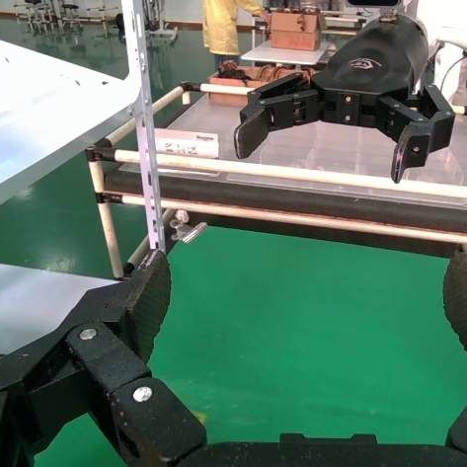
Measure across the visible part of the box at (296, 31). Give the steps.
Real span: about 39.8 cm
Opposite edges: (270, 29), (320, 33)
Span in the image = sqrt((320 - 270)^2 + (33 - 29)^2) = 50 px
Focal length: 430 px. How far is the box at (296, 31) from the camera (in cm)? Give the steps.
Depth = focal length * real span / span in the image = 430 * 39.8 / 50 = 342.3 cm
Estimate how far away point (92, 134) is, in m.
0.53
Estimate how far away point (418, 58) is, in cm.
35.5
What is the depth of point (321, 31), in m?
3.51
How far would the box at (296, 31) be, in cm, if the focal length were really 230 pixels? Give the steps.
Depth = focal length * real span / span in the image = 230 * 39.8 / 50 = 183.1 cm
